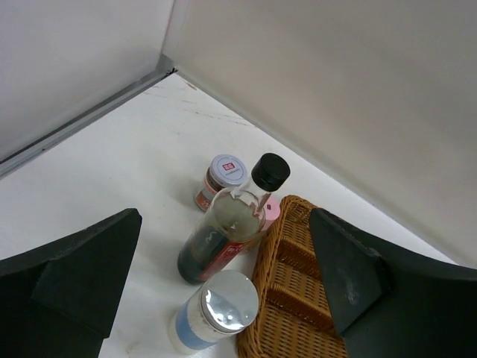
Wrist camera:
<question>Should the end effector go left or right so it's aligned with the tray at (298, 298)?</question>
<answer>Right</answer>
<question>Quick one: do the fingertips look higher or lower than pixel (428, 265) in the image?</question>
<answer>Higher</answer>
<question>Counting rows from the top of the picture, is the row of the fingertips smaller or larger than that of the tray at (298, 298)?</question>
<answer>Smaller</answer>
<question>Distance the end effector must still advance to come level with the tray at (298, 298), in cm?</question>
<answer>~5.3 cm</answer>
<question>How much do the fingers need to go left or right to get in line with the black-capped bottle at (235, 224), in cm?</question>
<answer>0.7 cm to the right</answer>
